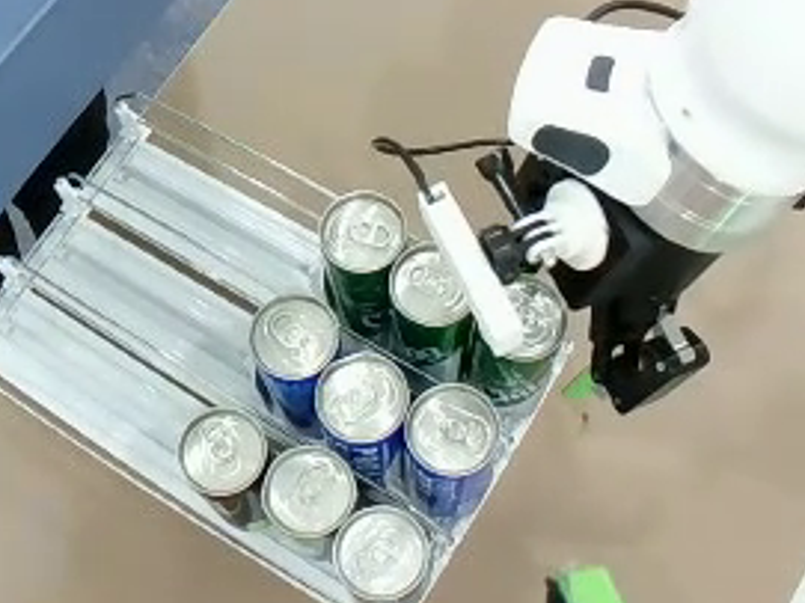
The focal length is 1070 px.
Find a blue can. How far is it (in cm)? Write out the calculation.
Pixel: (452, 435)
Opposite edges: (408, 451), (497, 451)
Size in pixels = 497 - 408 = 89 px
Real size ≈ 4.8 cm
Distance = focal length · real size / size in pixels = 1070 · 4.8 / 89 = 57.7 cm
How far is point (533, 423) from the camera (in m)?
0.699
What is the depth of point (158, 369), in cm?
74.4
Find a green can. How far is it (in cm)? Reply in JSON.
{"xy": [360, 233], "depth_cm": 61.6}
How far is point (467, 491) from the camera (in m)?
0.597
